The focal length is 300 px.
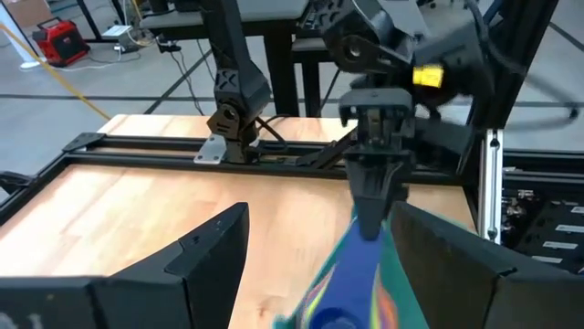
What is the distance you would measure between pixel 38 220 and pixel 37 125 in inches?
105.88

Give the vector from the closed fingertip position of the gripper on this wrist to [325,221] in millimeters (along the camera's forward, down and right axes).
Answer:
(306, 57, 33)

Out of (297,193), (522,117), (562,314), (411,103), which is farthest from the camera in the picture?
(522,117)

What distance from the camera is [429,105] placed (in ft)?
0.930

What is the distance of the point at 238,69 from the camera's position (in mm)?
411

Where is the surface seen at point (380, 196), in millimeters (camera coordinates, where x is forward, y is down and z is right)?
(244, 24, 71)

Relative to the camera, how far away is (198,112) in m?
2.382

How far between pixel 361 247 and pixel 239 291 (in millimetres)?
185

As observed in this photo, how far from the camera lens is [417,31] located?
283mm

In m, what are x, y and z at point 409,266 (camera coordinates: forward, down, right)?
(0.093, 0.031, 0.036)

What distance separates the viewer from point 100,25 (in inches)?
150.16

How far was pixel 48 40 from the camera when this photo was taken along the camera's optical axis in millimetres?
3257

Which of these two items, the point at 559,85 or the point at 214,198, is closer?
the point at 214,198

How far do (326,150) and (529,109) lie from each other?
197.2 cm

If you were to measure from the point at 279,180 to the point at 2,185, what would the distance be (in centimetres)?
50.2

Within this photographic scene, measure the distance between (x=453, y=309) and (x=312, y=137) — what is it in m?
0.494

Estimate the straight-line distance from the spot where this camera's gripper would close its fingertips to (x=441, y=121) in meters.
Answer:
0.224

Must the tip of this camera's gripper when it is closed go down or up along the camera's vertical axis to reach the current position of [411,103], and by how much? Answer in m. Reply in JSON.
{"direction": "up", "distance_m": 0.070}

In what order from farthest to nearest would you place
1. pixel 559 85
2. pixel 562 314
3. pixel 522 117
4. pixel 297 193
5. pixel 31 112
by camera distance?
1. pixel 31 112
2. pixel 559 85
3. pixel 522 117
4. pixel 297 193
5. pixel 562 314

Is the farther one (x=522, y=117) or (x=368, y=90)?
(x=522, y=117)

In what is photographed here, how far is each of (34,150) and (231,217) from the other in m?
2.858

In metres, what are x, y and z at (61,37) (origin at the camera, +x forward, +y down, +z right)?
(3.368, -1.487, -2.681)

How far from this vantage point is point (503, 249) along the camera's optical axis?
0.069m

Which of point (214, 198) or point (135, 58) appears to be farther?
point (135, 58)

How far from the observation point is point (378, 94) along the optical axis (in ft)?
0.785

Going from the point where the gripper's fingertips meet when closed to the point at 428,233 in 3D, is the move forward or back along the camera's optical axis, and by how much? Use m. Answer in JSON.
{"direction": "back", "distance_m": 0.028}

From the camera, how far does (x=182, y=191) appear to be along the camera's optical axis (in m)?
0.492
